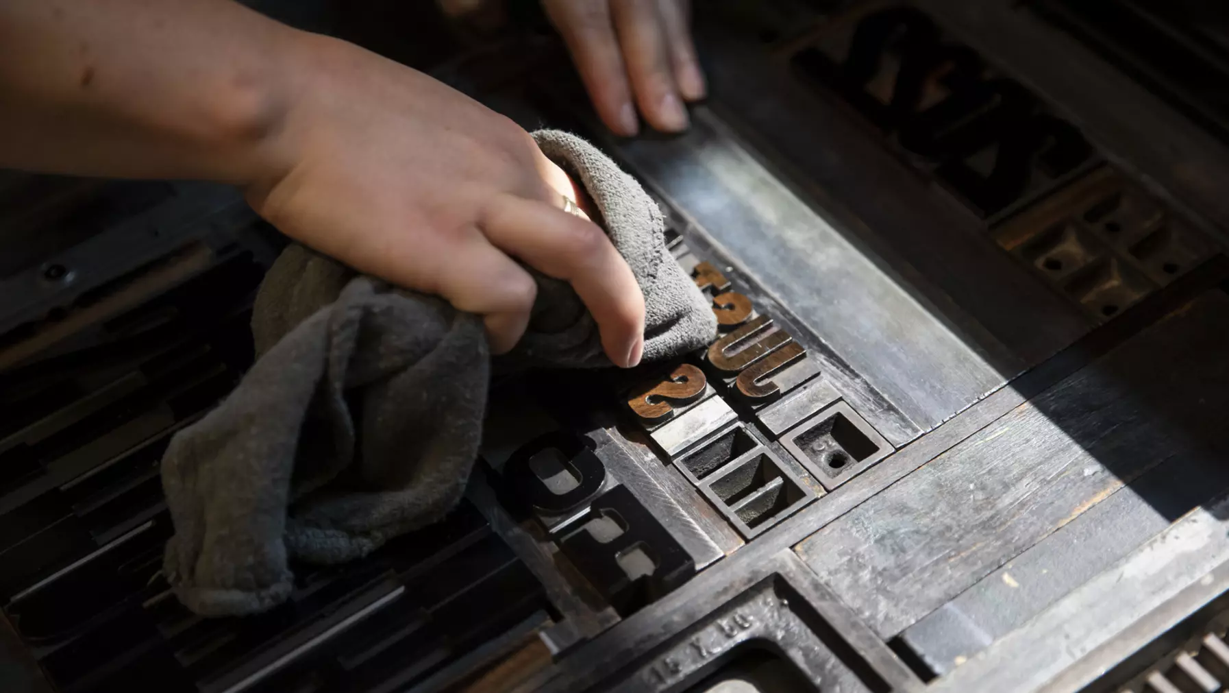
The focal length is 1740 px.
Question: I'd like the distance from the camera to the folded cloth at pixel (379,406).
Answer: 24 inches

